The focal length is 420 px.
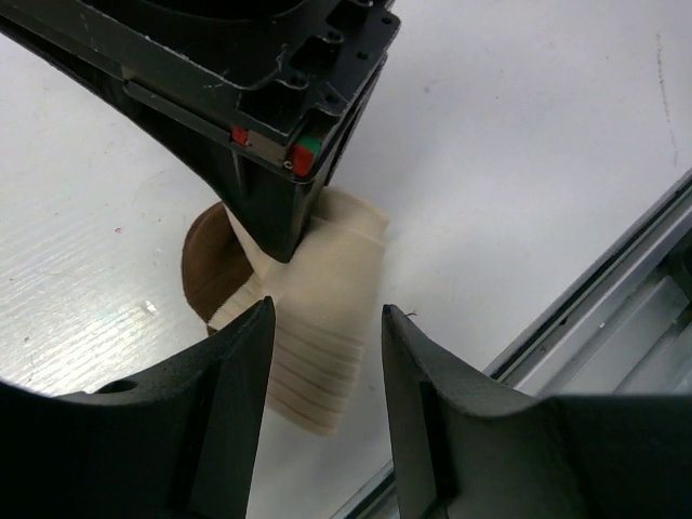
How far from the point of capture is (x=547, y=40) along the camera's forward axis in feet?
0.881

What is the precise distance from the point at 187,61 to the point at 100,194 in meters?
0.132

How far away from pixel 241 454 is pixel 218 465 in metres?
0.019

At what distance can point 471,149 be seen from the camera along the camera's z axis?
0.238 m

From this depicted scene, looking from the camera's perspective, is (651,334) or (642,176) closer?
(651,334)

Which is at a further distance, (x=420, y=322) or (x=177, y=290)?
(x=420, y=322)

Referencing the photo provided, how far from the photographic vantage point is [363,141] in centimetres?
22.3

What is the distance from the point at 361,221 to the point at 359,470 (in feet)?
0.365

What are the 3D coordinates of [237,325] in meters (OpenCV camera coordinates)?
(-0.030, 0.018, 0.117)

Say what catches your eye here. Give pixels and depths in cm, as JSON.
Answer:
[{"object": "socks", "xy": [325, 358], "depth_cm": 16.4}]

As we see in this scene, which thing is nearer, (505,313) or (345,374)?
(345,374)

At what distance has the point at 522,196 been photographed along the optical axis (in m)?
0.240

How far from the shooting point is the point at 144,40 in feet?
0.265

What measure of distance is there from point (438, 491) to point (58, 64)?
0.454ft

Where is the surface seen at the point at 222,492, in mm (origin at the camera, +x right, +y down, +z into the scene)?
(-26, 49, 90)

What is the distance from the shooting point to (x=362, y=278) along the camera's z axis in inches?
6.67

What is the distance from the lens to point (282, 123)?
0.289 feet

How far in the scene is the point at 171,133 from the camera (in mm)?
133
